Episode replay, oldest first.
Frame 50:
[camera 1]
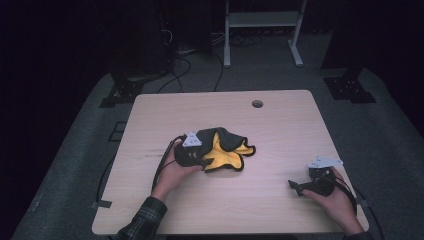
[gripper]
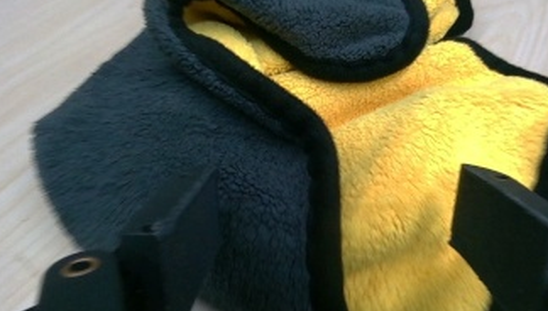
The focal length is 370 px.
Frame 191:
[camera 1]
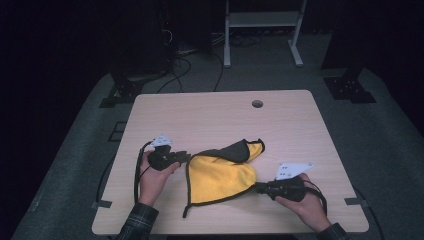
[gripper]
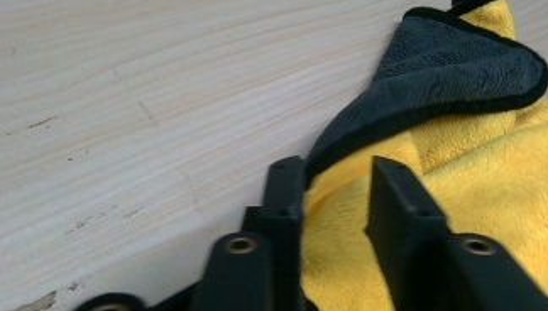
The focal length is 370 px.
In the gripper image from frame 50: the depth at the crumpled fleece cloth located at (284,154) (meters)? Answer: 0.117 m
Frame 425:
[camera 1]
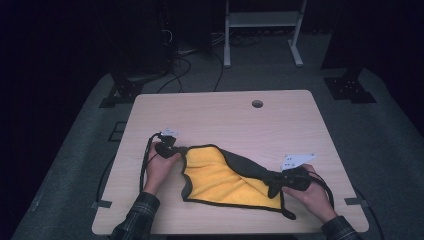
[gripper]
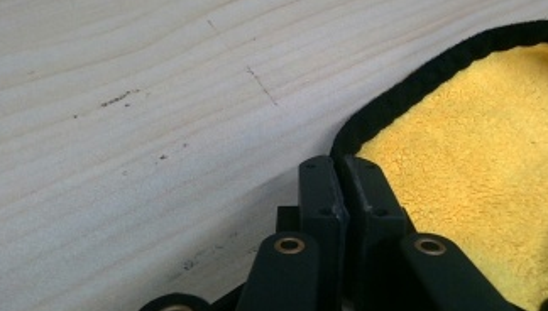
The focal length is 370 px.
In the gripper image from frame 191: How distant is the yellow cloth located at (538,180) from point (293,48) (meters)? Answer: 0.166 m
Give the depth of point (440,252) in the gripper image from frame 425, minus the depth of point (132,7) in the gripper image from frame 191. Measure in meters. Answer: -0.178 m
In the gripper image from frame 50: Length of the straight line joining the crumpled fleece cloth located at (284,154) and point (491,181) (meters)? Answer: 0.059 m
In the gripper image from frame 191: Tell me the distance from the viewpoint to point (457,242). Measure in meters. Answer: 0.067 m
